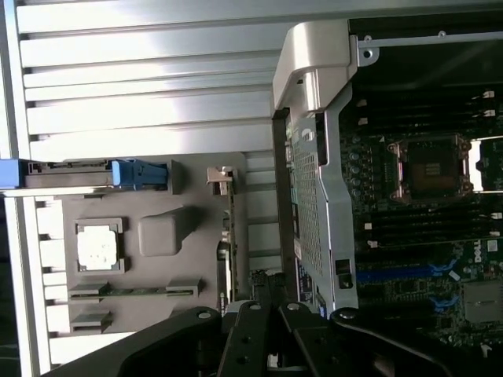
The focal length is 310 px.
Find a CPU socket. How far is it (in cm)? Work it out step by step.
Pixel: (432, 164)
Endpoints: (396, 171), (468, 166)
Apparent size = sqrt((468 - 396)^2 + (171 - 166)^2) = 72 px
Real size: about 8.3 cm
Depth = focal length * real size / apparent size = 310 * 8.3 / 72 = 35.7 cm
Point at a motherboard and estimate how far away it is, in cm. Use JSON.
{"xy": [421, 152], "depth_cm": 35.2}
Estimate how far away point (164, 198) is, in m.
0.363
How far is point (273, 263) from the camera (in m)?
0.373
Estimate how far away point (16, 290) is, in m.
0.368
